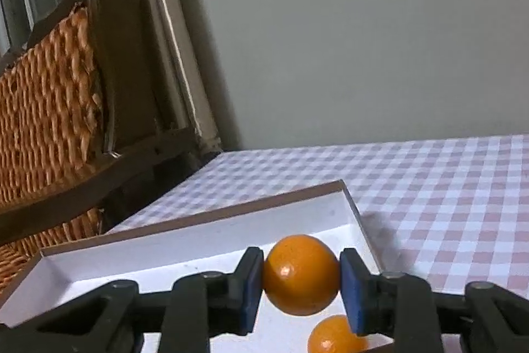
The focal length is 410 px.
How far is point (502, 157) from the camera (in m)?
0.43
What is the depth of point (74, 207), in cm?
52.1
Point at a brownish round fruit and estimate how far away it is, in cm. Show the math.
Position in the image: (300, 272)
Opposite edges: (300, 235), (300, 315)
Apparent size = 315 - 235 = 80 px
True size ~ 2.8 cm
Distance from the camera = focal length * true size / apparent size = 410 * 2.8 / 80 = 14.3 cm
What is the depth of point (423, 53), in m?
0.54
